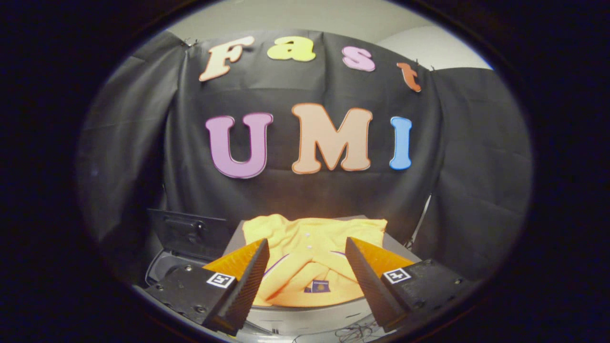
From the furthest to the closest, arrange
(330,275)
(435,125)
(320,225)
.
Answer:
(435,125) → (320,225) → (330,275)

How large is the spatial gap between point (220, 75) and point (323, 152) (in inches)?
25.12

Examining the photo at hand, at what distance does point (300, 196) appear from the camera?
651 millimetres

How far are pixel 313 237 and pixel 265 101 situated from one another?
0.574 metres

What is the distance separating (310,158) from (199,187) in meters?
0.533

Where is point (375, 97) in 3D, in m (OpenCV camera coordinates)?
(0.309, -0.426, 0.584)

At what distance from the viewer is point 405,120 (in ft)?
2.073

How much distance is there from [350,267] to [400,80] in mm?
967

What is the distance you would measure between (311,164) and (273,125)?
0.232 meters

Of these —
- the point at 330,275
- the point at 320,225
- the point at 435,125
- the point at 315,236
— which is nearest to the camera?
the point at 330,275

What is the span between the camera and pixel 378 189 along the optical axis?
2.293ft

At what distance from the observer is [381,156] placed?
2.171ft

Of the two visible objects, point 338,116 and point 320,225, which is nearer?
point 320,225

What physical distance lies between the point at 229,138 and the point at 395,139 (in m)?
0.750

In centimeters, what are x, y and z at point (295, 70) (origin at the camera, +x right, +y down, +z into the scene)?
(-5.7, -52.9, 51.5)

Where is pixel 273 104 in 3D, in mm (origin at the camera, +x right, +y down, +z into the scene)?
(-140, -334, 542)

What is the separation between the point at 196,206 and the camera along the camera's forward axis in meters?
0.611

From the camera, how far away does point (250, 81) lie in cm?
50.6

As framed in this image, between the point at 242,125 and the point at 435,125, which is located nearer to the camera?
the point at 242,125

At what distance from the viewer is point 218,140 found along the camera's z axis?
568mm

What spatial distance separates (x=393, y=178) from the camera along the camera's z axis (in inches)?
27.68

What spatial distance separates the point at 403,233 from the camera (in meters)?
0.830

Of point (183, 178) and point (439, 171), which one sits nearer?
point (183, 178)
